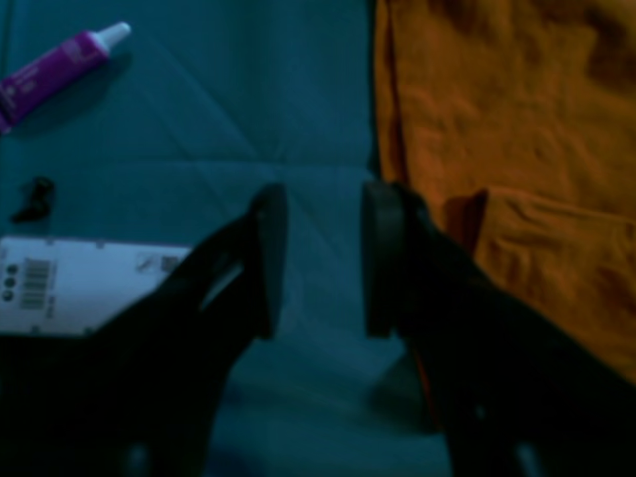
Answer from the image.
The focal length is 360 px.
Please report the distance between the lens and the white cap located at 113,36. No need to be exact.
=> roughly 20 centimeters
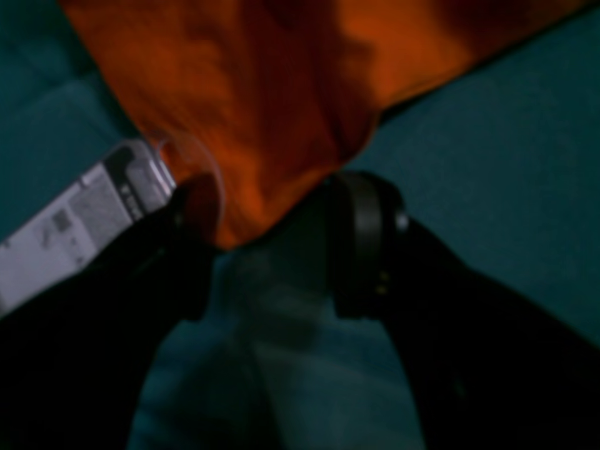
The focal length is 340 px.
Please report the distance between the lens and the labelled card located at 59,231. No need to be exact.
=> roughly 13 centimeters
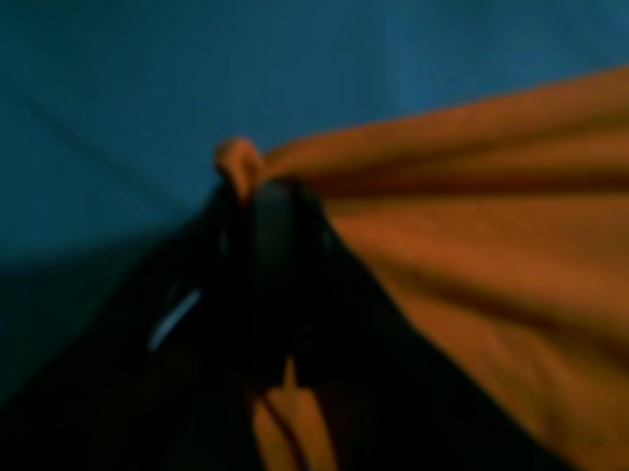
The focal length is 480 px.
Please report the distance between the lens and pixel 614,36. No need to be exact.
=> roughly 22 centimeters
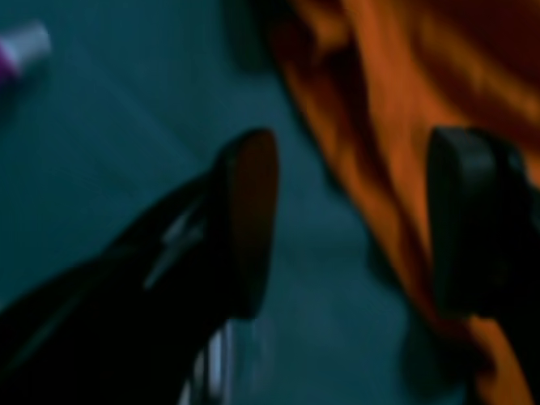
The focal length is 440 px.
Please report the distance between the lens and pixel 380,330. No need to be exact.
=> roughly 22 centimeters
